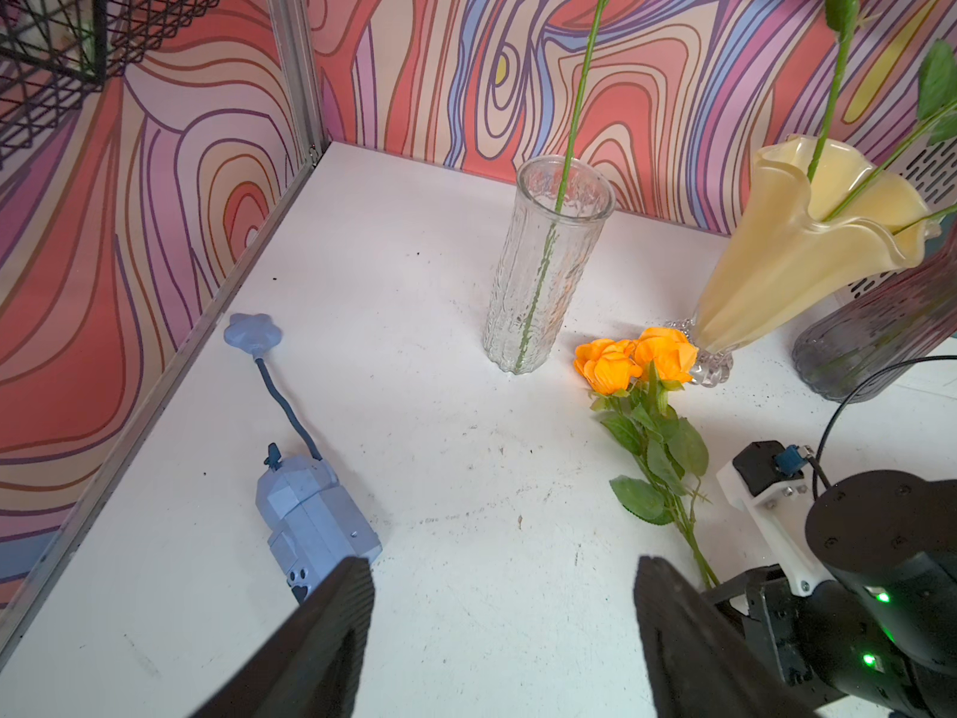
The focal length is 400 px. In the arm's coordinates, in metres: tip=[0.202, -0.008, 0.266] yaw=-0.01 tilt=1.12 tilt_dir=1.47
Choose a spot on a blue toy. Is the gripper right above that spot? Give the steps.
Blue toy: pixel (308, 516)
Where the gripper would land: (437, 642)
Error right in the image ~ -0.098 m
Error up in the image ~ 0.064 m
Image right, in the arm's axes = (cos(yaw), sin(yaw)) = (cos(-0.01), sin(-0.01)) = (1.000, -0.010)
Image up, in the arm's axes = (-sin(yaw), cos(yaw)) = (0.010, 1.000)
Move = error right * image right + error up * image up = -0.098 * (1.000, -0.010) + 0.064 * (0.010, 1.000) = (-0.097, 0.065) m
Target = tip + move = (0.202, -0.008) + (-0.097, 0.065) = (0.105, 0.057) m
Length of the move = sqrt((-0.097)**2 + 0.065**2) = 0.117 m
Lined up (within 0.02 m)? 0.117 >= 0.02, so no
